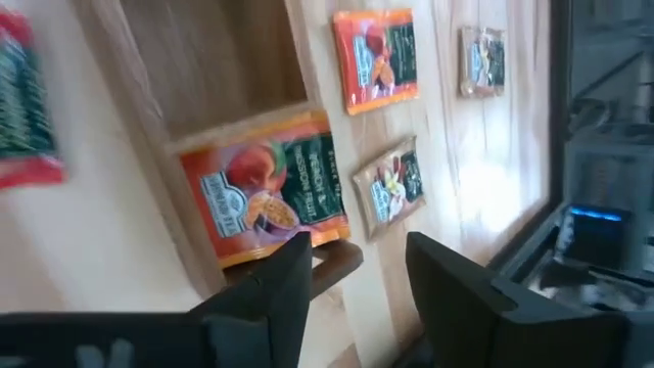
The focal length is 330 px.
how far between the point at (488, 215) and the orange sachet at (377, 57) 246 millimeters.
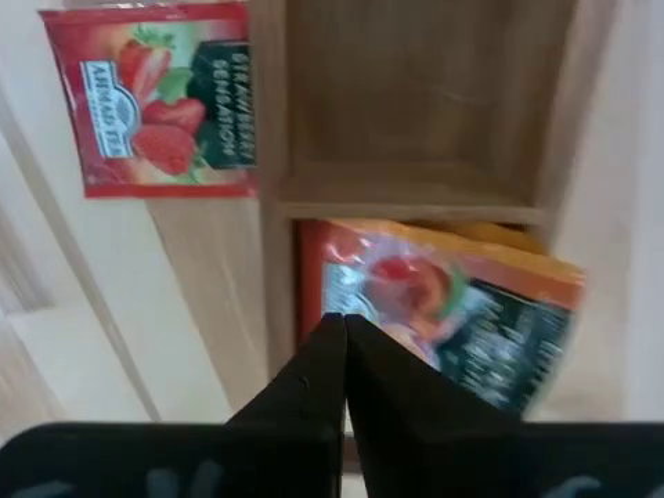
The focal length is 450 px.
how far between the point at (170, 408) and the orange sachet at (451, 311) 155 millimeters.
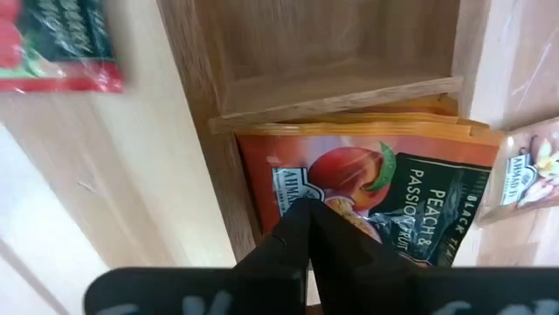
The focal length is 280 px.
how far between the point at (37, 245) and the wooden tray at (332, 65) 167 millimeters.
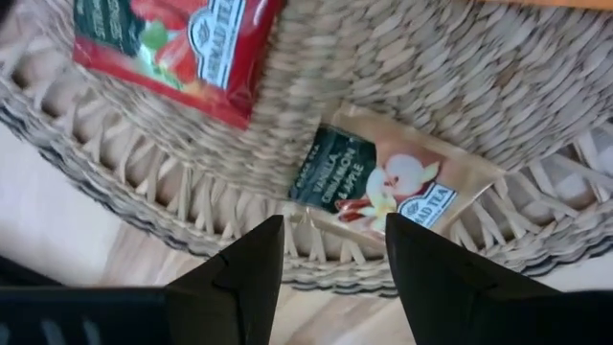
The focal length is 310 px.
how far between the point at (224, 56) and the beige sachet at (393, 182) 83 millimeters.
